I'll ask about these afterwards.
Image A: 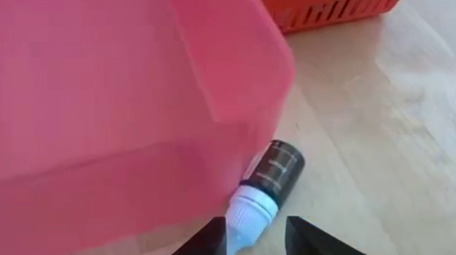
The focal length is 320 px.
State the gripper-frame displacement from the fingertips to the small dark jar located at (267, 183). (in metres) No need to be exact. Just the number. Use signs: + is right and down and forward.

(0.01, -0.01, 0.02)

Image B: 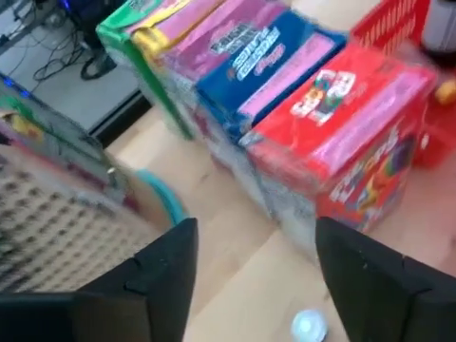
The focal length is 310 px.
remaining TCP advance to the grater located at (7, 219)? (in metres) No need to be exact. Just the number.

0.04

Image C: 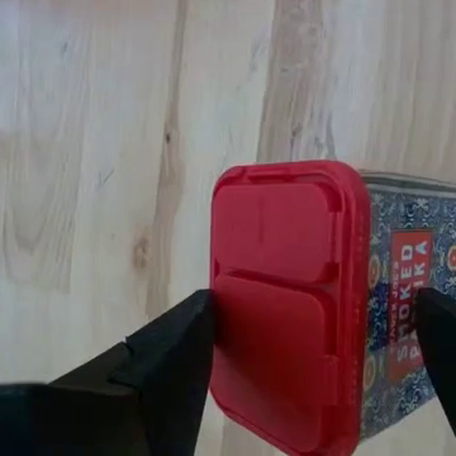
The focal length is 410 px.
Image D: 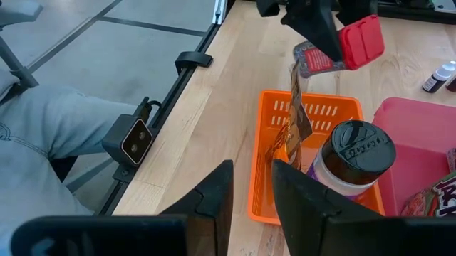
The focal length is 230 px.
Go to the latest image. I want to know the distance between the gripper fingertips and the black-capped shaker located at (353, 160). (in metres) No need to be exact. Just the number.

0.08

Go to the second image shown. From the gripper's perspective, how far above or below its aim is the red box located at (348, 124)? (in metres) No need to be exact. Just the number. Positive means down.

-0.03

